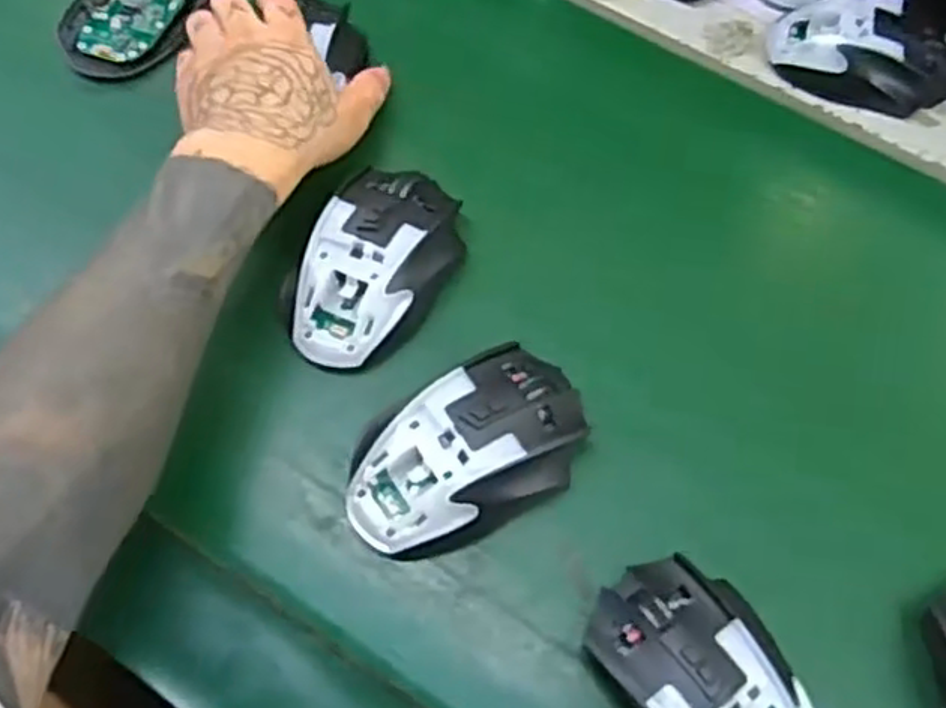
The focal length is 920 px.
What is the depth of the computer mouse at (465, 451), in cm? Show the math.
Edge pixels: (345, 519), (577, 392)
Physical span ≈ 12.2 cm
Span in the image = √((577 - 345)² + (519 - 392)²) = 264 px
Distance from the camera = focal length × physical span / span in the image = 920 × 12.2 / 264 = 42.5 cm
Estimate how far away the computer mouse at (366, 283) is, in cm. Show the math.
Edge pixels: (432, 179), (306, 362)
Physical span ≈ 11.5 cm
Span in the image = √((432 - 306)² + (362 - 179)²) = 222 px
Distance from the camera = focal length × physical span / span in the image = 920 × 11.5 / 222 = 47.7 cm
